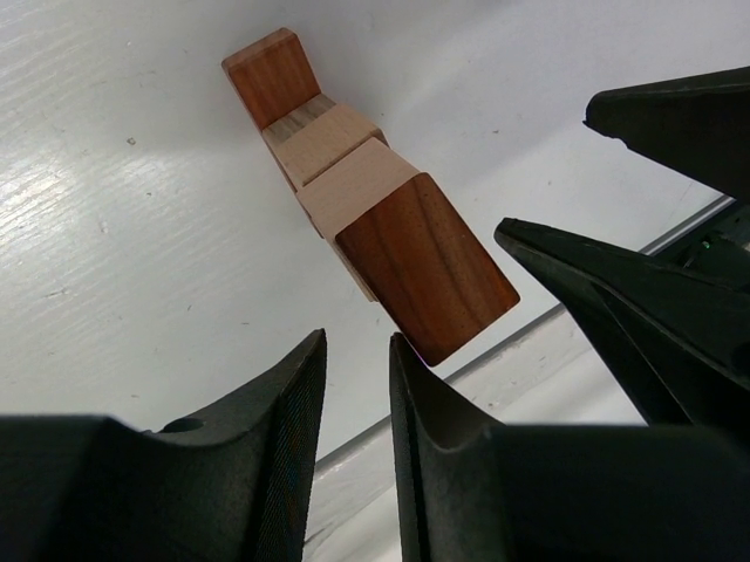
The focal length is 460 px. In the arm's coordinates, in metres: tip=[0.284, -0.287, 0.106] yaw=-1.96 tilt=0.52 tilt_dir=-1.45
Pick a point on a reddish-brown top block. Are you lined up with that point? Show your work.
Reddish-brown top block: at (424, 267)
Spot straight below the gripper: (269, 209)
Error right in the image ≈ 0.010 m
Error up in the image ≈ 0.038 m, ignoring height (the point only appears below the landing spot because of the viewpoint)
Image right, in the arm's axes = (cos(yaw), sin(yaw)) = (cos(-1.96), sin(-1.96)) = (-0.379, -0.925)
Image up, in the arm's axes = (-sin(yaw), cos(yaw)) = (0.925, -0.379)
Move = error right × image right + error up × image up = 0.010 × (-0.379, -0.925) + 0.038 × (0.925, -0.379) = (0.031, -0.024) m
Target = tip + move = (0.284, -0.287) + (0.031, -0.024) = (0.315, -0.311) m
Length of the move = √(0.031² + (-0.024)²) = 0.039 m
Lined up (within 0.02 m)? 0.039 ≥ 0.02, so no
